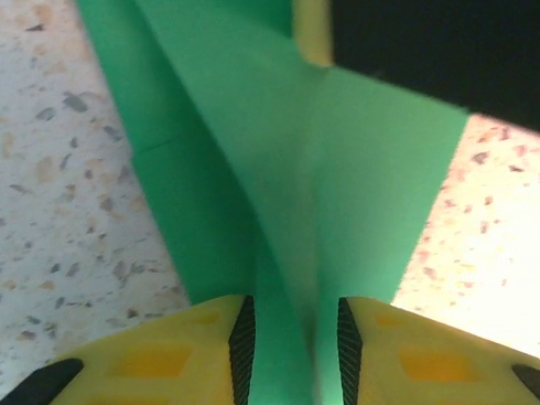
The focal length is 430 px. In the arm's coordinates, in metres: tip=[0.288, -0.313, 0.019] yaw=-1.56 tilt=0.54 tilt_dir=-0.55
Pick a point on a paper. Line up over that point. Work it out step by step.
Paper: pixel (270, 138)
Going straight down, the gripper lands at: (287, 304)
Gap right in the picture: about -0.004 m
Gap up in the picture: about 0.038 m
Picture right, in the arm's axes = (cos(yaw), sin(yaw)) = (cos(-1.56), sin(-1.56)) = (0.011, -1.000)
Picture up, in the arm's axes = (-sin(yaw), cos(yaw)) = (1.000, 0.011)
Move = gap right * picture right + gap up * picture up = -0.004 * (0.011, -1.000) + 0.038 * (1.000, 0.011) = (0.038, 0.004) m
New position = tip + move = (0.288, -0.313) + (0.038, 0.004) = (0.326, -0.309) m
Length of the move = sqrt(0.038^2 + 0.004^2) = 0.038 m
Lined up already (within 0.02 m)? 0.038 >= 0.02, so no
